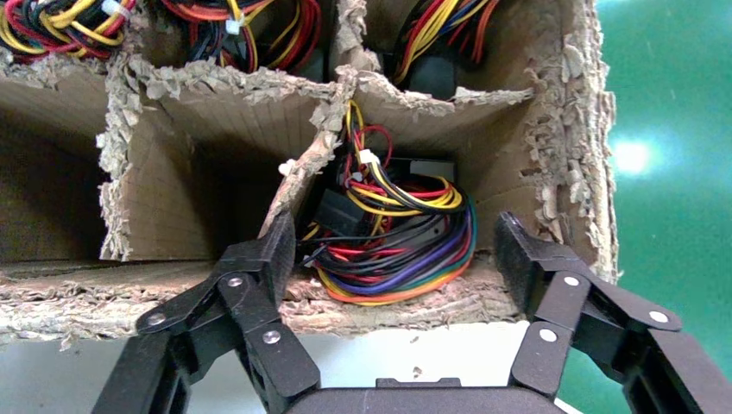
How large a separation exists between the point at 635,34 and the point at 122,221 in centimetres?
171.5

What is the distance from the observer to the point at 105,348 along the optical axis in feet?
1.242

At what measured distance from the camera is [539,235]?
0.176 metres

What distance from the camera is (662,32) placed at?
135.4 cm

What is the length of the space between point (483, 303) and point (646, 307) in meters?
0.056

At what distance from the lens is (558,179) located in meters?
0.168

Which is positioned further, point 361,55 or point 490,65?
point 490,65

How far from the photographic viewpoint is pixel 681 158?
1.316 meters

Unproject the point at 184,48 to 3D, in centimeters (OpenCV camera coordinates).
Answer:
(-9.3, -8.3, 18.9)

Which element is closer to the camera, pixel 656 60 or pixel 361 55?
pixel 361 55

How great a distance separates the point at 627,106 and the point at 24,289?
161.0 cm

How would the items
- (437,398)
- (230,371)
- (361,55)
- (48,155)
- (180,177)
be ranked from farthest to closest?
(230,371) → (48,155) → (180,177) → (361,55) → (437,398)

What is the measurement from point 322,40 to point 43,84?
14.1 cm

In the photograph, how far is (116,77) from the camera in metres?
0.151

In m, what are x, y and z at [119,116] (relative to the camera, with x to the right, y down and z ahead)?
(-0.101, -0.039, 0.151)

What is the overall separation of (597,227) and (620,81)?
1474mm

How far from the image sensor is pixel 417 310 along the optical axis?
0.139 m

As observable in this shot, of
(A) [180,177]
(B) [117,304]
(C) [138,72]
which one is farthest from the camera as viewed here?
(A) [180,177]

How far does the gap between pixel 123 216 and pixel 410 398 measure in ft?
0.440

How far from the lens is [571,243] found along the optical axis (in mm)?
162

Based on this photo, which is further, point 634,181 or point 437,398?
point 634,181

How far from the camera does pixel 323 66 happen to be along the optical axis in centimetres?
25.2

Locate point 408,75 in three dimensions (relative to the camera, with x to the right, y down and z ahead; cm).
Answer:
(2.7, -9.0, 25.0)
